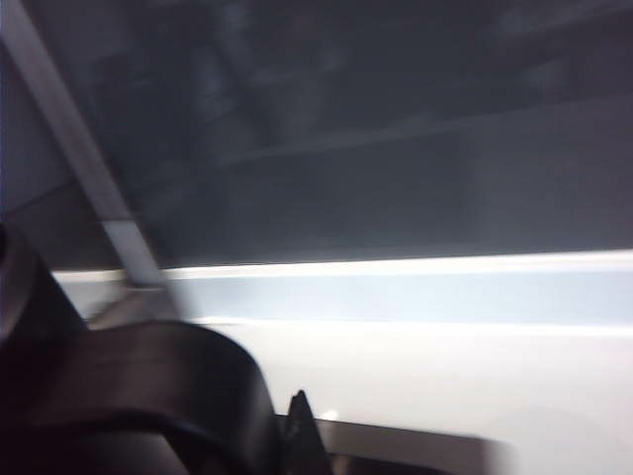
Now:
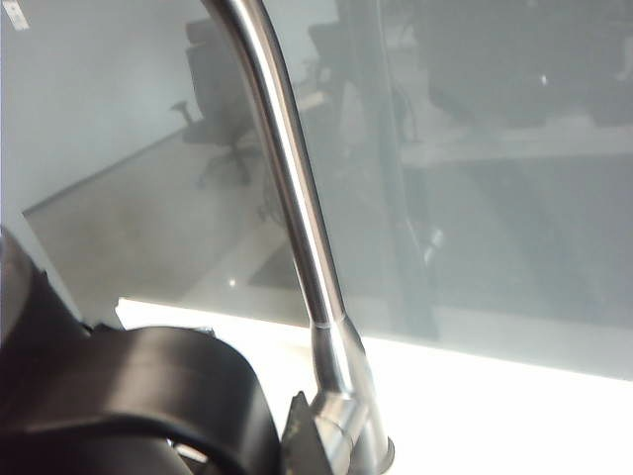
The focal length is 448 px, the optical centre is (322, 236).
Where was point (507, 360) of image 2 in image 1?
[281, 262]
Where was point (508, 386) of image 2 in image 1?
[280, 281]
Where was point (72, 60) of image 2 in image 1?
out of view
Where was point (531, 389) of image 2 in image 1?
[296, 279]
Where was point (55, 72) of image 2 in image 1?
out of view
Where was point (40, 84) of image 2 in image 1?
out of view
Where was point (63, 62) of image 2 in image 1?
out of view
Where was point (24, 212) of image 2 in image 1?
out of view
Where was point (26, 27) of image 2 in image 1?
out of view
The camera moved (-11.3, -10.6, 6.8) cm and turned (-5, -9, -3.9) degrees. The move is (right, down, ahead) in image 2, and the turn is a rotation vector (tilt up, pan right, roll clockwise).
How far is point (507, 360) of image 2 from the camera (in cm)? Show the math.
Same point in image 1: (281, 262)
Lens distortion: small
Without the rotation = (281, 262) rotated by (5, 9, 3.9) degrees = (351, 222)
Parallax in x = 351 - 507 = -156 px
Pixels from centre = 351 - 322 = 29 px
Depth = (focal length * move right - pixels from centre * move ahead) / parallax = (448 * (-11.3) - 29 * 6.8) / (-156) = (-5062.4 - 197.2) / (-156) = -5259.6 / (-156) = 33.7 cm
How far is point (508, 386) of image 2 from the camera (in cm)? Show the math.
Same point in image 1: (280, 281)
Lens distortion: small
Without the rotation = (280, 281) rotated by (5, 9, 3.9) degrees = (349, 241)
Parallax in x = 349 - 508 = -159 px
Pixels from centre = 349 - 322 = 27 px
Depth = (focal length * move right - pixels from centre * move ahead) / parallax = (448 * (-11.3) - 27 * 6.8) / (-159) = (-5062.4 - 183.6) / (-159) = -5246 / (-159) = 33.0 cm
